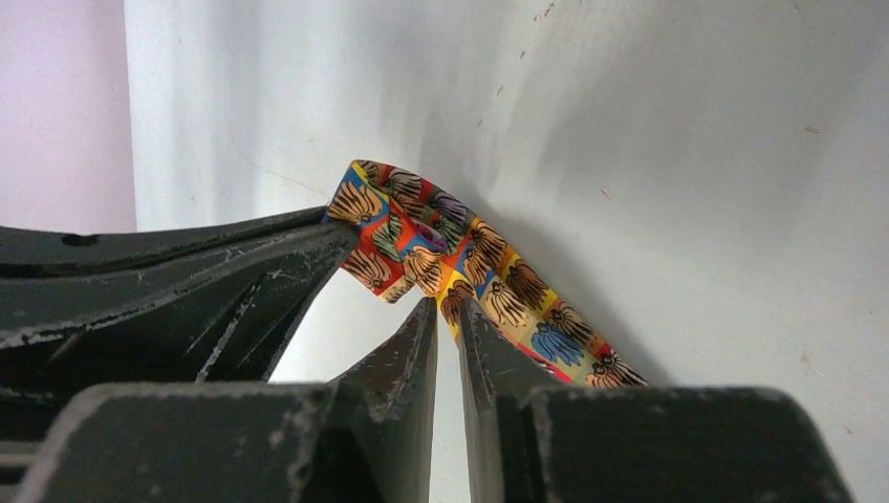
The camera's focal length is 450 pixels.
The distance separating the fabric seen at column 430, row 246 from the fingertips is 0.028 meters.
